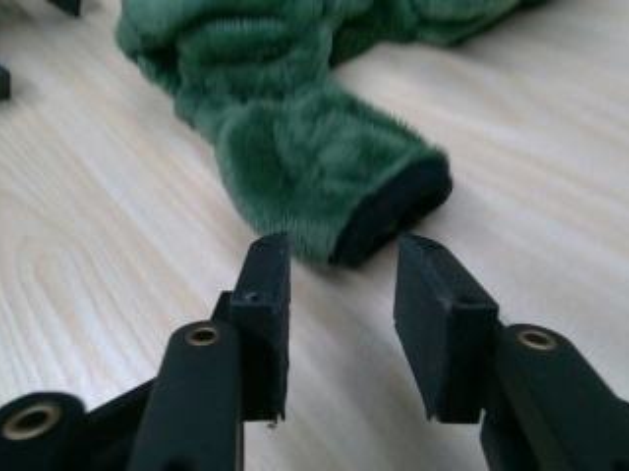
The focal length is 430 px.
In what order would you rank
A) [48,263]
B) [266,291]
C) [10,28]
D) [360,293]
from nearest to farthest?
1. [266,291]
2. [360,293]
3. [48,263]
4. [10,28]

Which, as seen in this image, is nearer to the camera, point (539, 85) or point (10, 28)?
point (539, 85)

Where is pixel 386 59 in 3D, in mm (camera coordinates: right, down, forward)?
(33, -81, 198)

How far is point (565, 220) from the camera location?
141 millimetres

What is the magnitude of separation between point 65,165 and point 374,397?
16.5 centimetres

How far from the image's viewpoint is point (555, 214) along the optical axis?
0.469ft

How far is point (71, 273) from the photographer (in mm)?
155

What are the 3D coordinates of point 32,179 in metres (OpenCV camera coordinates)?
(-0.127, -0.025, 0.187)

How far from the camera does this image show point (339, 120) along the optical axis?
6.09 inches

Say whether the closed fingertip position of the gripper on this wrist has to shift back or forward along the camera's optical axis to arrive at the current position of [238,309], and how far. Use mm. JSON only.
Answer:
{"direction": "back", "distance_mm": 42}

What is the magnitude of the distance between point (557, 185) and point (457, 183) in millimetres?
33

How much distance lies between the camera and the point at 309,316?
0.134 m

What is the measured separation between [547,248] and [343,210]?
0.216 feet

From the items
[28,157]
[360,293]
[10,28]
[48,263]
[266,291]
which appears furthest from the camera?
[10,28]

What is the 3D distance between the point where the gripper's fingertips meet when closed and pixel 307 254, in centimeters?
2.7

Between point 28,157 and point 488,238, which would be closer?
point 488,238

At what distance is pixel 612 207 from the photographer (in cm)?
14.2

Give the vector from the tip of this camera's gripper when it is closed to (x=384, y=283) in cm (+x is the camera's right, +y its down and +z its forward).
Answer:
(1.7, 0.9, 2.5)

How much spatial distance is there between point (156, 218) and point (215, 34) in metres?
0.077

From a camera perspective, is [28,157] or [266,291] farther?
[28,157]

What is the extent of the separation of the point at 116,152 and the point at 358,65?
0.117 m

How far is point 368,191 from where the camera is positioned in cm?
13.4

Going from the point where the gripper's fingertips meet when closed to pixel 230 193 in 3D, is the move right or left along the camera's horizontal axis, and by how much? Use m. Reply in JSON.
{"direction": "left", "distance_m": 0.035}

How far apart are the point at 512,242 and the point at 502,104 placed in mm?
65

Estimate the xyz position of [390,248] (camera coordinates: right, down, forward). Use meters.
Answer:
(0.025, 0.004, 0.144)

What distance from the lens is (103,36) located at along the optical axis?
0.247 meters

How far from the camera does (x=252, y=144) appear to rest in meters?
0.149
